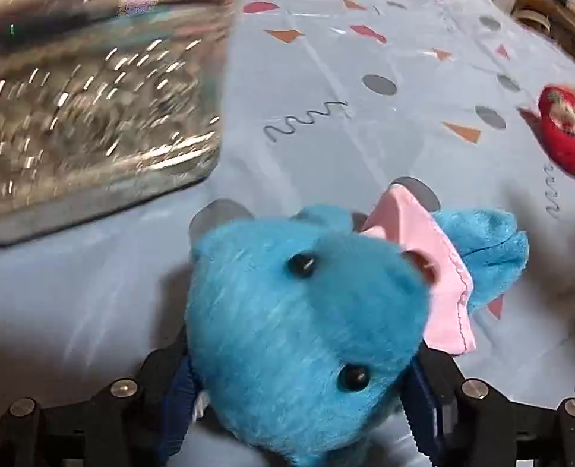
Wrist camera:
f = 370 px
(1) How much further away from here is the spot at (491, 49) than the spot at (54, 229)?
a: 10cm b: 21cm c: 5cm d: 44cm
Solution: b
(2) depth of the spot at (22, 224)
a: 12cm b: 9cm c: 6cm
Solution: a
(3) How far does the spot at (136, 6) lie from the point of view of this shot?
a: 9cm b: 3cm c: 17cm d: 5cm
Solution: a
(4) Give me the depth of the spot at (139, 417).
a: 7cm b: 14cm
Solution: a
(5) depth from camera for the spot at (275, 13)
a: 19cm b: 30cm
Solution: b
(6) Report the depth value at the spot at (429, 229).
a: 3cm b: 4cm c: 12cm d: 7cm
Solution: c
(7) How far apart, point to point, are the spot at (136, 6) and the spot at (54, 229)?
a: 10cm b: 18cm
Solution: a
